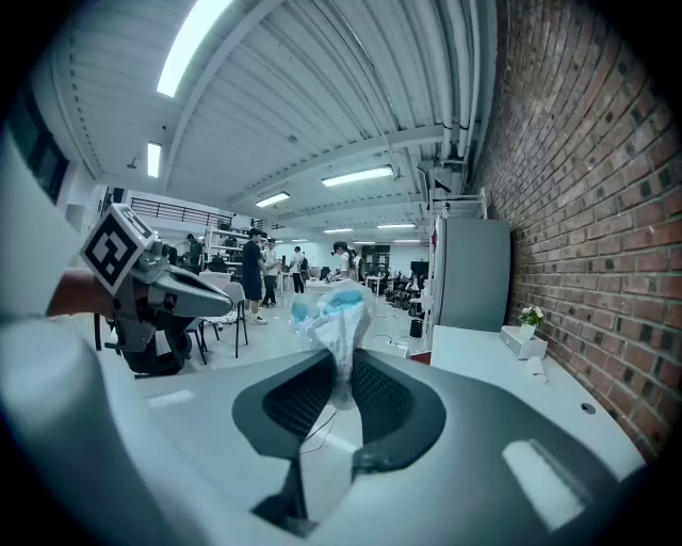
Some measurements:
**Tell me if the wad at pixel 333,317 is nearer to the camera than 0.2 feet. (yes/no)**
no

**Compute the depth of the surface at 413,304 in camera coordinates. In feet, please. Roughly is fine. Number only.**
12

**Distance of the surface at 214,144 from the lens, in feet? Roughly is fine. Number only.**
6

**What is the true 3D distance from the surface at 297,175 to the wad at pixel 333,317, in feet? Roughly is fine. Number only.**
10

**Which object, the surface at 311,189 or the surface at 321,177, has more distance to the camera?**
surface at 311,189

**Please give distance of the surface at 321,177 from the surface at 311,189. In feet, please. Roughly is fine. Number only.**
2

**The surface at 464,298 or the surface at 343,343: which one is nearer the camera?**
surface at 343,343

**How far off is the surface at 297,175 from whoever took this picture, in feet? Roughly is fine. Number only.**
9

